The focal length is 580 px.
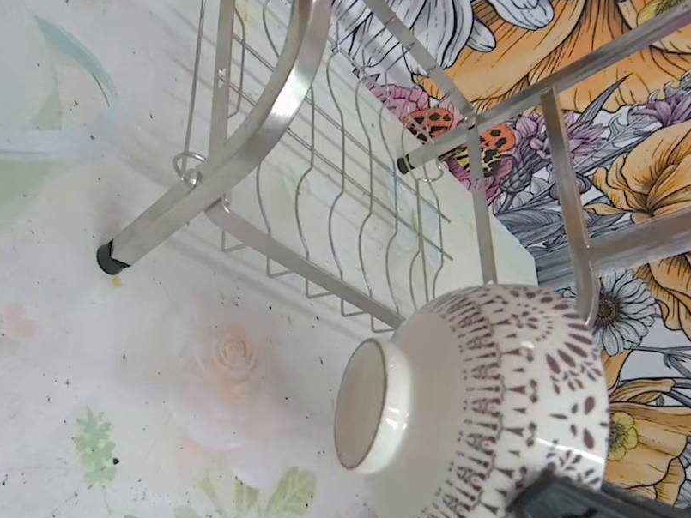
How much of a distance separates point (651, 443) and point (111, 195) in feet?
2.481

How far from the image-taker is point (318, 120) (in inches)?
20.54

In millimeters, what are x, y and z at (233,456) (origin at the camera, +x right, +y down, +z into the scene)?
(-67, 108, 323)

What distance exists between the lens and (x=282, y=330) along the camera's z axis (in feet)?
1.295

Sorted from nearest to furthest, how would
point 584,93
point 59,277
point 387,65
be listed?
1. point 59,277
2. point 387,65
3. point 584,93

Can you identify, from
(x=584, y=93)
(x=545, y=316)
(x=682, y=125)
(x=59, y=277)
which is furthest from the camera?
(x=682, y=125)

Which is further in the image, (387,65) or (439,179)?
(439,179)

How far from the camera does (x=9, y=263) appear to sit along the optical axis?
24.9 centimetres

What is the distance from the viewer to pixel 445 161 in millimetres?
754

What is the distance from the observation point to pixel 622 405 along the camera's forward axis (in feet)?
2.738

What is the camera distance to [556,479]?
0.179m

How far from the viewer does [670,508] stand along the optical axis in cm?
18.6

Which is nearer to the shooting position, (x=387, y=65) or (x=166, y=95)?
(x=166, y=95)

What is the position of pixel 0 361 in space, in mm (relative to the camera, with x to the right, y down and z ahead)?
(-153, 42, 231)

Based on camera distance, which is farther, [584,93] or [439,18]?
[584,93]

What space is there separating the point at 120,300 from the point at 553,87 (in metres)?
0.410

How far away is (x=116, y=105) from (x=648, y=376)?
2.504 ft

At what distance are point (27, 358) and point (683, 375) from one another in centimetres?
80.9

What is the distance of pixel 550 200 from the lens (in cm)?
83.8

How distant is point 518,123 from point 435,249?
184mm

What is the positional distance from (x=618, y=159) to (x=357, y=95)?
1.187 feet

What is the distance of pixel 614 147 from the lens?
75.7cm

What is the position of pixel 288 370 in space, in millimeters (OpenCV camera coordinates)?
(-42, 71, 388)
